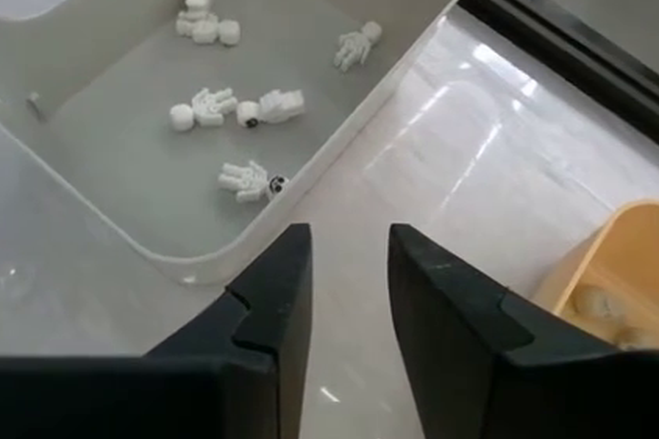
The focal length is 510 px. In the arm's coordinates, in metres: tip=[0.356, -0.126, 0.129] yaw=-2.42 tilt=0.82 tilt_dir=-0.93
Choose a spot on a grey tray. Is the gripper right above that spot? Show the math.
Grey tray: pixel (113, 186)
Where the gripper would land: (310, 339)
Gap right in the image ≈ -0.097 m
Gap up in the image ≈ 0.069 m
Image right, in the arm's axes = (cos(yaw), sin(yaw)) = (cos(-2.42), sin(-2.42)) = (-0.751, -0.661)
Image up, in the arm's axes = (-sin(yaw), cos(yaw)) = (0.661, -0.751)
Move = gap right × image right + gap up × image up = -0.097 × (-0.751, -0.661) + 0.069 × (0.661, -0.751) = (0.118, 0.012) m
Target = tip + move = (0.356, -0.126) + (0.118, 0.012) = (0.474, -0.114) m
Distance to move = √(0.118² + 0.012²) = 0.119 m
Lined up (within 0.02 m)? 0.119 ≥ 0.02, so no
